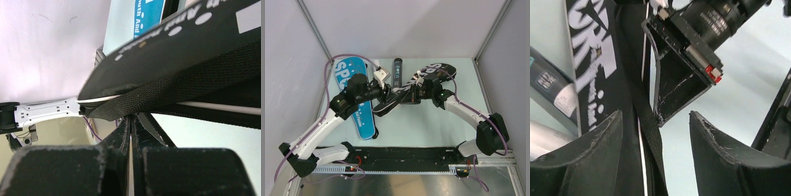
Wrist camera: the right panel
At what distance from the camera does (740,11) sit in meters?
0.229

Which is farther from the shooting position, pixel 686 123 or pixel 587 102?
pixel 686 123

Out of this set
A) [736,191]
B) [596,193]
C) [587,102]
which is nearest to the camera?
[736,191]

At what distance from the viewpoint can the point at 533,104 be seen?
18.21 inches

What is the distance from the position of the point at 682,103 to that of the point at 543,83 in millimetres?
299

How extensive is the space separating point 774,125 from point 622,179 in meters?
0.390

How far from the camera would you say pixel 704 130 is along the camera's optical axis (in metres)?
0.107

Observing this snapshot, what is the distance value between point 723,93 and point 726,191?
461 millimetres

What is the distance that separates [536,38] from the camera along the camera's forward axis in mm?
516

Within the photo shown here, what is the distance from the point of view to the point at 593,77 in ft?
1.167

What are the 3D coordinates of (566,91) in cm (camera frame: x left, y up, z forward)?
(17.9, 1.2, 41.2)

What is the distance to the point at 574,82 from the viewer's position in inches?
17.09

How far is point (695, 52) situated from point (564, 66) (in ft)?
1.240

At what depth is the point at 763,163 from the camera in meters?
0.063

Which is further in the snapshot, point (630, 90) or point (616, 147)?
point (630, 90)

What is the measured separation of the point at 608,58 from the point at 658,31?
142 mm

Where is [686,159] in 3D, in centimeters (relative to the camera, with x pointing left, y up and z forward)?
(-5.3, -12.6, 45.5)

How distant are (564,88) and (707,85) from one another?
29.2cm

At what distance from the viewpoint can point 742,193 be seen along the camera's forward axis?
0.059 m

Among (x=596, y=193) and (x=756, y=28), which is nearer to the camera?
(x=596, y=193)

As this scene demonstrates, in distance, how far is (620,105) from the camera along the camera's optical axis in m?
0.291

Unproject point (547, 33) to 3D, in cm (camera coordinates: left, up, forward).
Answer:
(27.6, 15.8, 52.4)

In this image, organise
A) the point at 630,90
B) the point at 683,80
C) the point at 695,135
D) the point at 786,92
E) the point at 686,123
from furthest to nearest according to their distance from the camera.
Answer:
the point at 786,92, the point at 686,123, the point at 630,90, the point at 683,80, the point at 695,135
